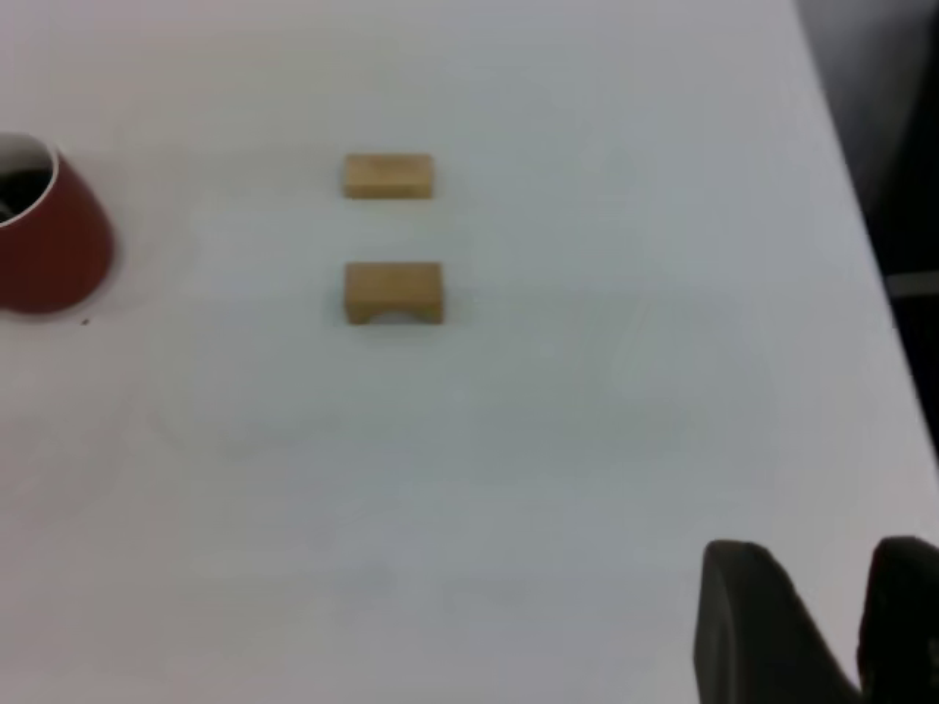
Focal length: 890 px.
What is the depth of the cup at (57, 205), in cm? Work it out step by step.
True size ≈ 10.2 cm
Endpoints: (57, 148), (57, 310)
Apparent size = 310 - 148 = 162 px
Distance = focal length · true size / apparent size = 890 · 10.2 / 162 = 56.0 cm
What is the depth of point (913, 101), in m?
1.001
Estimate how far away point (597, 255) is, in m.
0.612
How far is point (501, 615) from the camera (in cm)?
48.2
